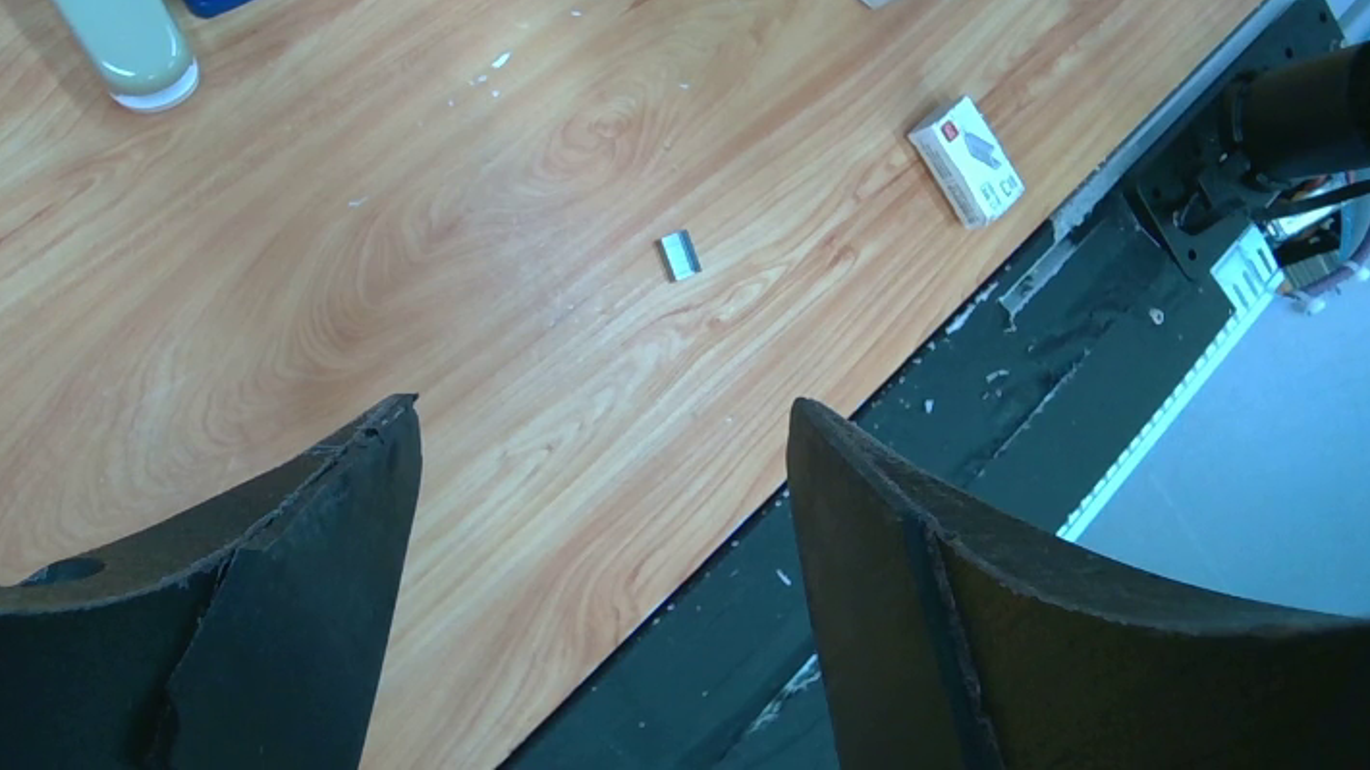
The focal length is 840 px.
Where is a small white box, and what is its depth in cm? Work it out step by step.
Location: (954, 141)
Opposite edges: (937, 112), (1001, 213)
Apparent size = √((1001 − 937)² + (213 − 112)²) = 120 px
Real size ≈ 5.6 cm
Distance = focal length × real size ÷ apparent size = 840 × 5.6 ÷ 120 = 39.2 cm
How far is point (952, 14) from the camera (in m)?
0.40
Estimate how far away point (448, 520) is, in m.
0.31
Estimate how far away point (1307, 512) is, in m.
0.47
